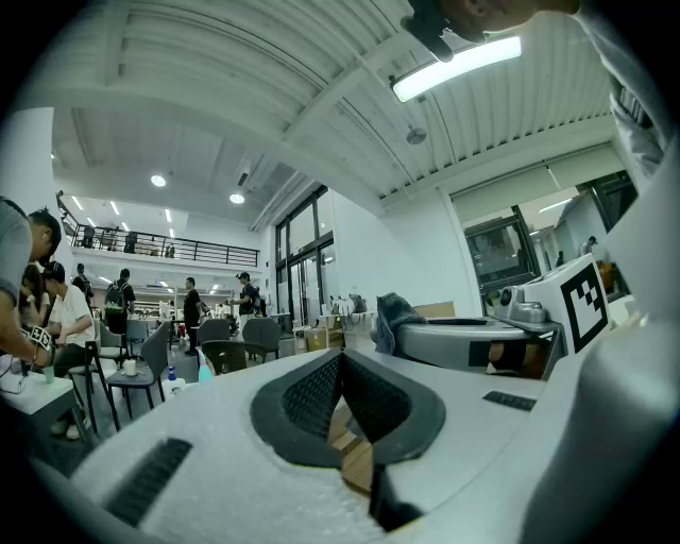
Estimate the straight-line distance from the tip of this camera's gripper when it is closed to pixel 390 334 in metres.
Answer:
0.055

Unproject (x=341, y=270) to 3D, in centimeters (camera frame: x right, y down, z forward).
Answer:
(4.3, 0.9, 333.8)

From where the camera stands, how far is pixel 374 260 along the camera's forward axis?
283.6cm

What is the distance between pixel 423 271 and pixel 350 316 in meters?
1.274

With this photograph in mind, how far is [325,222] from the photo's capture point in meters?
4.314

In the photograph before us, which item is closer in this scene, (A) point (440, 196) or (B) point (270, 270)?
(A) point (440, 196)

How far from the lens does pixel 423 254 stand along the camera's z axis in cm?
227.4

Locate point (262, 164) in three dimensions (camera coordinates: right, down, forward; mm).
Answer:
(-2293, -3181, 4045)

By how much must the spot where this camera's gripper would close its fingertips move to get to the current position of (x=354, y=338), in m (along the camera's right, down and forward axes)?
(0.258, 1.178, 2.635)

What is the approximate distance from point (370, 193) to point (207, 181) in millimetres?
5354

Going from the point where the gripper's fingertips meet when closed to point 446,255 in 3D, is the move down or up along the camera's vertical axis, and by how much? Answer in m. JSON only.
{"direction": "up", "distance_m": 0.259}

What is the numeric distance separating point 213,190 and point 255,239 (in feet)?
8.645

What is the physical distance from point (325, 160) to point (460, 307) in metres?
2.546

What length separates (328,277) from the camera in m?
4.021

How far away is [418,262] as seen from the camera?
91.13 inches

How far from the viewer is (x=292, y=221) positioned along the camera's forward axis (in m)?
5.591

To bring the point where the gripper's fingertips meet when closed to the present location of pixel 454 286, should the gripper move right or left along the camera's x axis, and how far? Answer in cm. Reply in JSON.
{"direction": "right", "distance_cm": 157.3}

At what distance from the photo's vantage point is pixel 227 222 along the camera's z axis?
567.6 centimetres

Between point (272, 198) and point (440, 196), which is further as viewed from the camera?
point (272, 198)

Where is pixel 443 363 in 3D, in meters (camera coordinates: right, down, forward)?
(0.087, 0.079, 0.110)

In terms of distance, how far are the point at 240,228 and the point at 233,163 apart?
9.558 ft

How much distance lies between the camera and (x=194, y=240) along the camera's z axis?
466.5cm

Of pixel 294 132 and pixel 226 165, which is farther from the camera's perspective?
pixel 226 165

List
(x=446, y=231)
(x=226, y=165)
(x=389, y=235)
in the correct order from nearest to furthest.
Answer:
(x=446, y=231) → (x=389, y=235) → (x=226, y=165)

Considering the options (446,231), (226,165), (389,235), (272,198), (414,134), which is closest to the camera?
(414,134)

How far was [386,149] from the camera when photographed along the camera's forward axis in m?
1.642

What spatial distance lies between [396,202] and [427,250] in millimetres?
969
